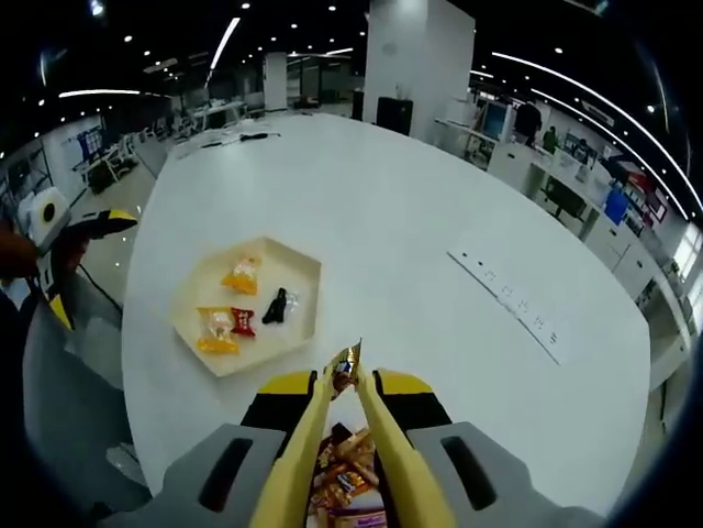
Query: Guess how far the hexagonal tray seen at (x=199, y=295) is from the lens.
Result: 29 centimetres
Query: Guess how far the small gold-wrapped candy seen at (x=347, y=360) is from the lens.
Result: 12 centimetres
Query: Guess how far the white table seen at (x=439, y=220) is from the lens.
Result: 47 centimetres
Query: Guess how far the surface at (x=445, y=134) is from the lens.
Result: 230 centimetres
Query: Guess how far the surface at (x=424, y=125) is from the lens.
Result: 227 centimetres
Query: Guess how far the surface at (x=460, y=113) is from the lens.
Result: 182 centimetres
